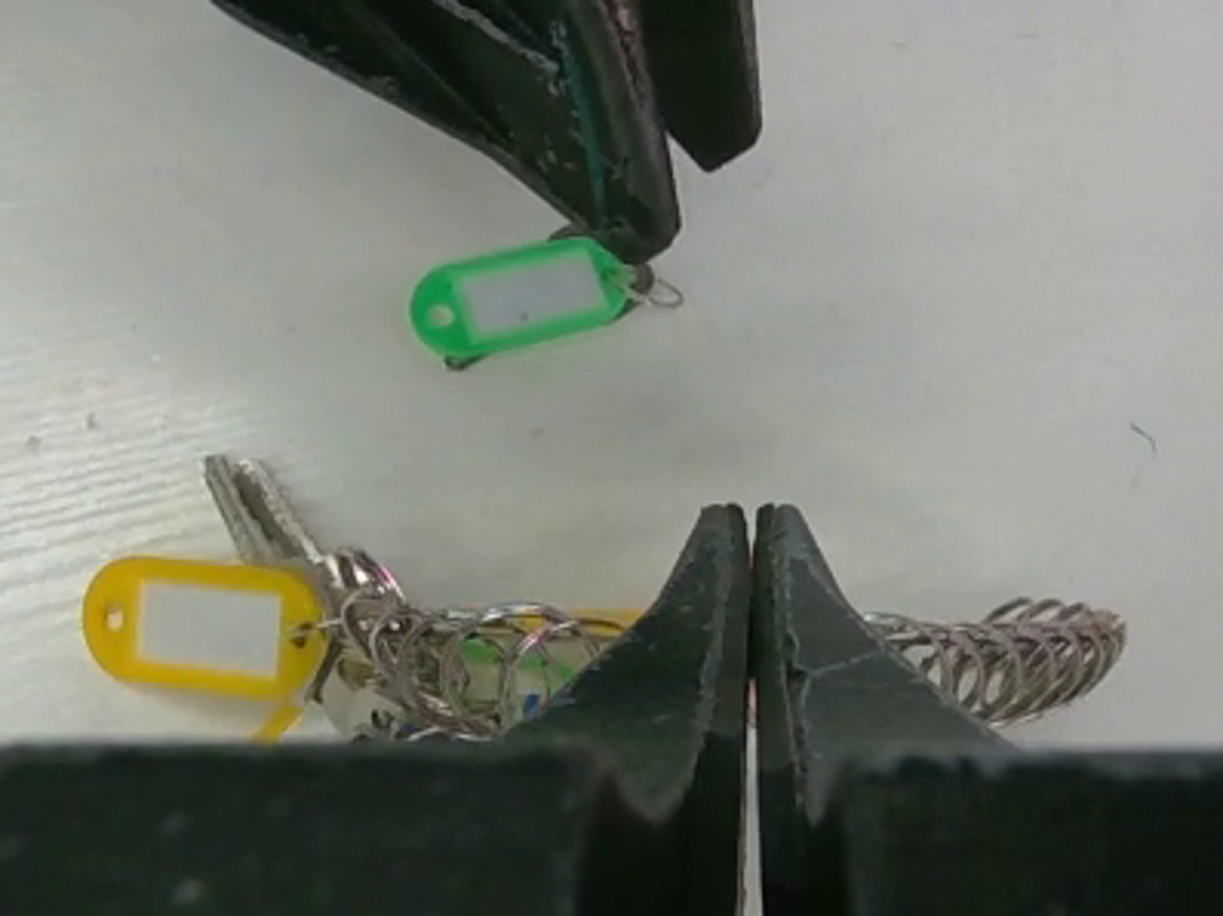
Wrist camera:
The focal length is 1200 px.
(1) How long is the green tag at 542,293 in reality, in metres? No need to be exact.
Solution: 0.05 m
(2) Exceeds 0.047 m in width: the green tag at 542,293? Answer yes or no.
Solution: No
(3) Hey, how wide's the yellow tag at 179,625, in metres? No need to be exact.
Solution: 0.02 m
